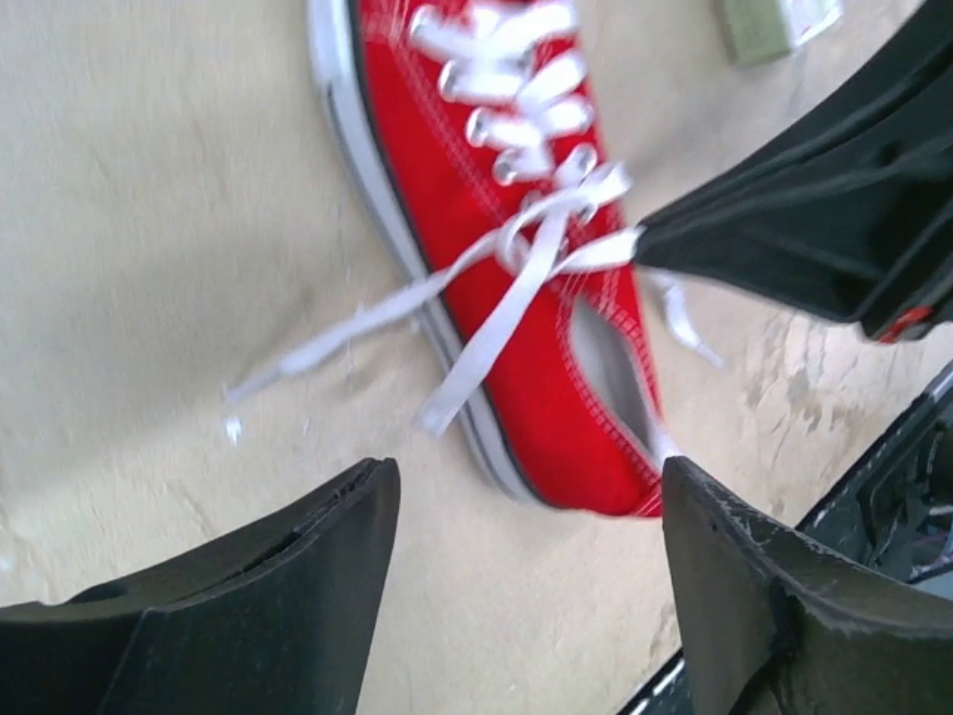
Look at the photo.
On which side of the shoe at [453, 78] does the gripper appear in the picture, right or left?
right

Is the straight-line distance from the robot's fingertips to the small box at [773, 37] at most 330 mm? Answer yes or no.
Yes.

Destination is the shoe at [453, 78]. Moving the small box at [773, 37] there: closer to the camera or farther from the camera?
closer

